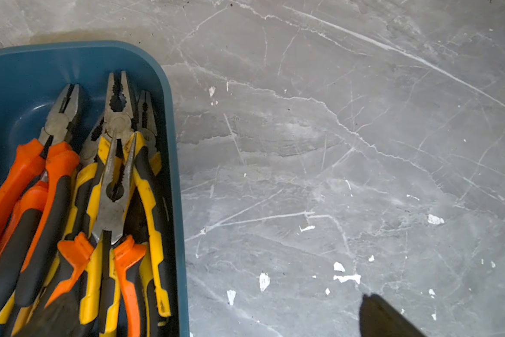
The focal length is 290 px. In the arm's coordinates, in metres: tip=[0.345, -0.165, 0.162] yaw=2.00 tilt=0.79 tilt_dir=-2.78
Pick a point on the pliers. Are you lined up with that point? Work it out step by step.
Pliers: at (12, 257)
Going straight down, the gripper lands at: (203, 271)
Gap right in the picture ≈ -0.128 m
Gap up in the picture ≈ 0.012 m
Picture right, in the arm's axes = (cos(yaw), sin(yaw)) = (cos(2.00), sin(2.00)) = (-0.416, 0.909)
Picture up, in the arm's axes = (-sin(yaw), cos(yaw)) = (-0.909, -0.416)
Move = gap right · picture right + gap up · picture up = -0.128 · (-0.416, 0.909) + 0.012 · (-0.909, -0.416) = (0.042, -0.121) m
New position = tip + move = (0.345, -0.165) + (0.042, -0.121) = (0.387, -0.286) m
Length of the move = √(0.042² + (-0.121)²) = 0.128 m
Lined up (within 0.02 m)? 0.128 ≥ 0.02, so no
